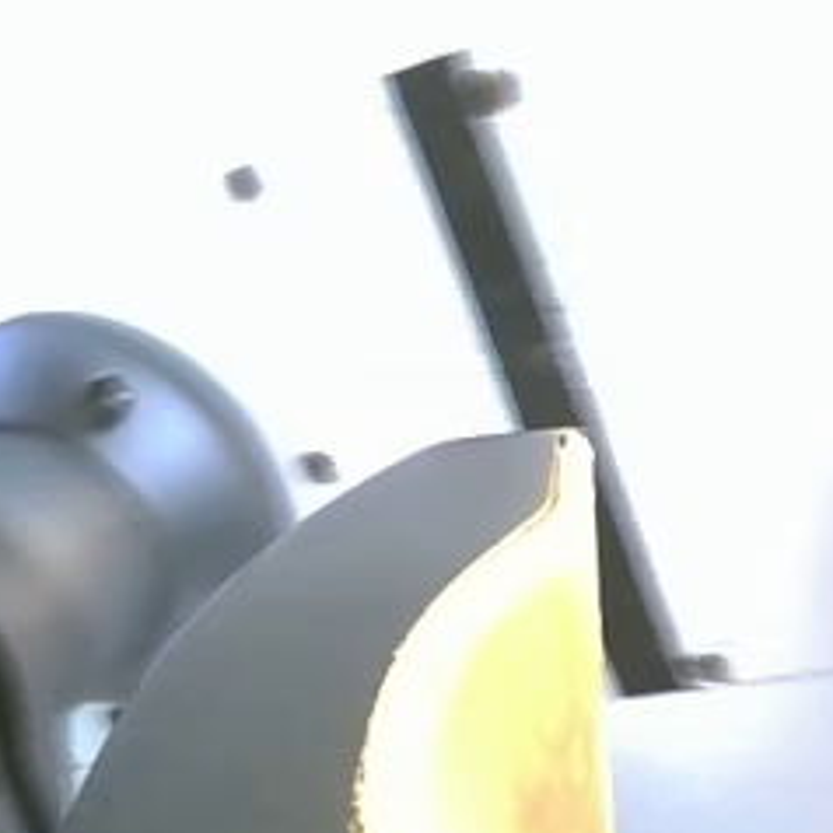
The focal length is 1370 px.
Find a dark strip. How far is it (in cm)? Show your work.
Location: (460, 159)
Opposite edges: (424, 66), (658, 692)
Span in the image = √((658 − 424)² + (692 − 66)²) = 668 px
True span ≈ 14.9 cm
Distance = focal length × true span ÷ span in the image = 1370 × 14.9 ÷ 668 = 30.6 cm
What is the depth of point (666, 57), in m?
0.260
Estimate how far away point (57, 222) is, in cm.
31.5
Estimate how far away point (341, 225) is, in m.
0.295
